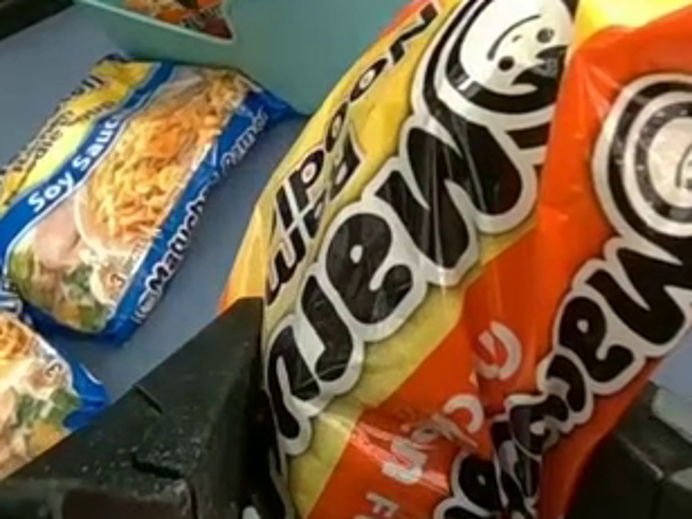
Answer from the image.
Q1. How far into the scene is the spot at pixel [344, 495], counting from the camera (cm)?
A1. 8.1 cm

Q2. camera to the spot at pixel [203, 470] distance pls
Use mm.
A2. 64 mm

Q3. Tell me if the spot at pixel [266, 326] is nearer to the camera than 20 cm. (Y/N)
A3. Y

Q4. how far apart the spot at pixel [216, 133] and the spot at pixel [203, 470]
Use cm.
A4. 23.6 cm

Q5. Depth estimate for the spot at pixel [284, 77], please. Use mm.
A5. 291 mm

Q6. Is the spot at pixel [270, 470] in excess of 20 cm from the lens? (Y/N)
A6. N

